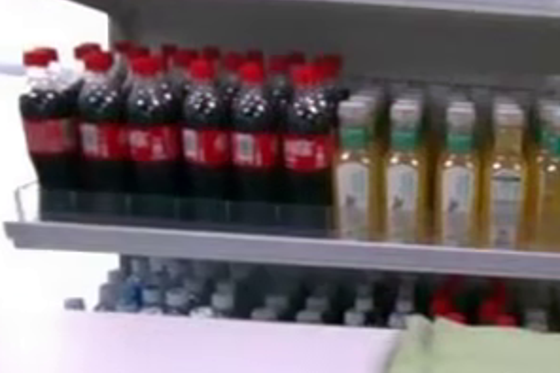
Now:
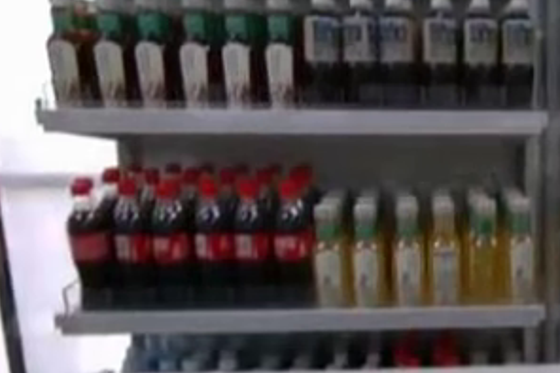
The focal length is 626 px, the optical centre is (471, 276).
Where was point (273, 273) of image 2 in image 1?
[281, 187]
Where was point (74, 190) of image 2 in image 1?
[28, 60]
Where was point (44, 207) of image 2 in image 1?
hidden
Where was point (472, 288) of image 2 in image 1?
[537, 227]
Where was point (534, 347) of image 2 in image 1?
out of view
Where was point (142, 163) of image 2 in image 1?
[136, 42]
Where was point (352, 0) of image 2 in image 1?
out of view
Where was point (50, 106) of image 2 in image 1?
out of view
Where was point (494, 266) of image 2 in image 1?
out of view
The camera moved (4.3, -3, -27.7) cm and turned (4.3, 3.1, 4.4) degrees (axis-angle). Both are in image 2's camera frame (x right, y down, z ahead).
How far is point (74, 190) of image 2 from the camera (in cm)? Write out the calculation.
Match in image 1: (28, 60)
Lens distortion: too large to triangulate
Depth by eye ≈ 110.8 cm
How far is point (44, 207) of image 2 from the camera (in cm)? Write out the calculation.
Match in image 1: hidden, so can't triangulate
Depth by eye ≈ 170.8 cm
